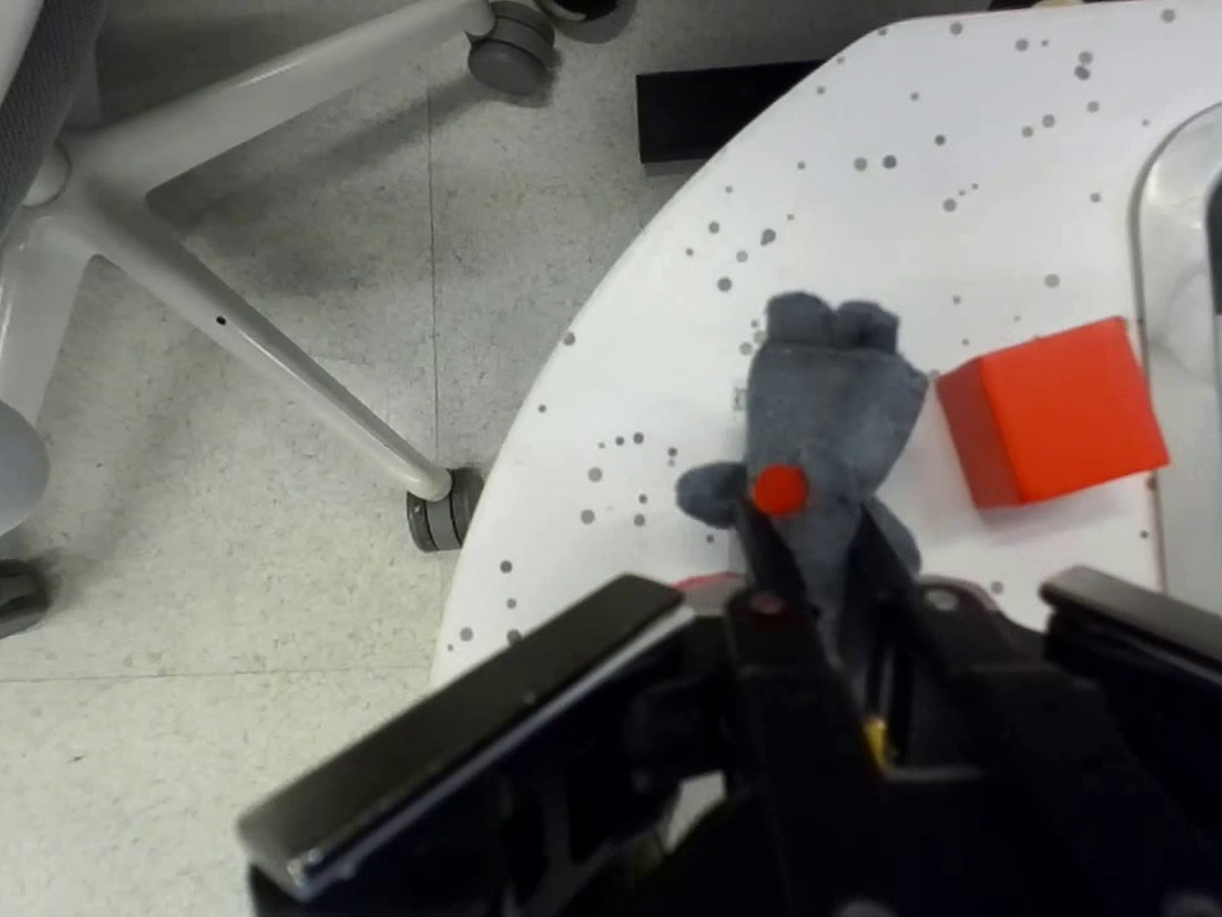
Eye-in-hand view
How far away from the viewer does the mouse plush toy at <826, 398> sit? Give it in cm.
about 16 cm
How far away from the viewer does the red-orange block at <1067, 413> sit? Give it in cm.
about 17 cm
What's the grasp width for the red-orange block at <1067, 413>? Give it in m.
about 0.04 m
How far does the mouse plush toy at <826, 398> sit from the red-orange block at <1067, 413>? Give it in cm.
about 5 cm
